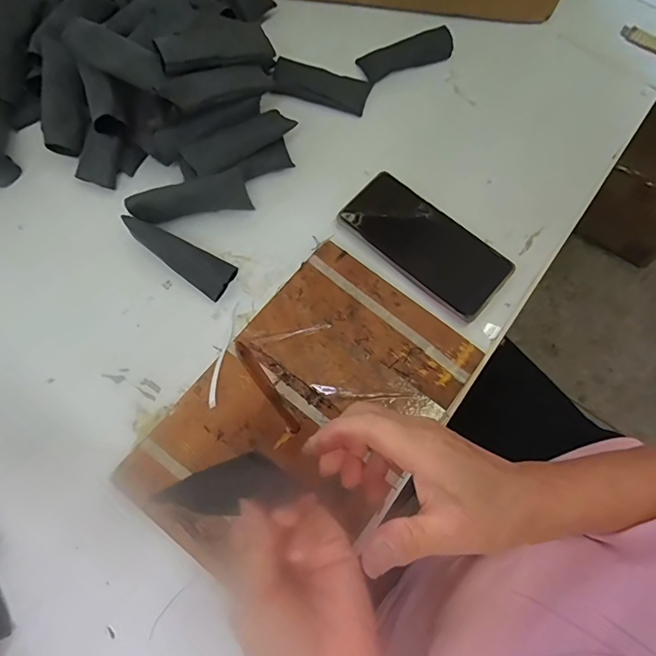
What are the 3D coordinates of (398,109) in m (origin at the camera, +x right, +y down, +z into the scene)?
(0.077, -0.238, 0.486)

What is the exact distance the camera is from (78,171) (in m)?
0.438

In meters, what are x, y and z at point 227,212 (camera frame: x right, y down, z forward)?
(-0.097, -0.111, 0.429)

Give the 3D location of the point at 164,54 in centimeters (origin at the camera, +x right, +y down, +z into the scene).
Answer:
(-14.3, -23.9, 39.0)

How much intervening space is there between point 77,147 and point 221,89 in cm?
15.6

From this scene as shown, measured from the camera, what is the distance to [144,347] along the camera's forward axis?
395 mm

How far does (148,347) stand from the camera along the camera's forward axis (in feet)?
1.295

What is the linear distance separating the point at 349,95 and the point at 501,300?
272 mm

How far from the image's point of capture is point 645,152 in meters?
0.974

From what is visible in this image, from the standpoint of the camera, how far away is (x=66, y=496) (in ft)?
1.154

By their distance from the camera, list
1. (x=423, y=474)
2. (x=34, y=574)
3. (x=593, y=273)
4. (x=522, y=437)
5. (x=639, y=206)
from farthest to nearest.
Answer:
(x=593, y=273) > (x=639, y=206) > (x=522, y=437) > (x=34, y=574) > (x=423, y=474)

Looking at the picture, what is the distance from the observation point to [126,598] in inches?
13.10

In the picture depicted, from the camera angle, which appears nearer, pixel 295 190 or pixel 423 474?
pixel 423 474

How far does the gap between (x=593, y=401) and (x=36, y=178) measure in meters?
1.256

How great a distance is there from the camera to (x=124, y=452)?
361 millimetres

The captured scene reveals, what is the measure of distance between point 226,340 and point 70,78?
29.2cm

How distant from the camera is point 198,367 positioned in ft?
1.273

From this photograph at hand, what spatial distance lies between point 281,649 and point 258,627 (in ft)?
0.047

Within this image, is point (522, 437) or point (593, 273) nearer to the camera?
point (522, 437)

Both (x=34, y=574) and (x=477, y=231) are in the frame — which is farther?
(x=477, y=231)

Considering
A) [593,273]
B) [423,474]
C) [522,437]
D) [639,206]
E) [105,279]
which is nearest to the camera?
[423,474]

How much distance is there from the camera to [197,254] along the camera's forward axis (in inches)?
16.09

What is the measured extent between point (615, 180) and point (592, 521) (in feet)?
3.633
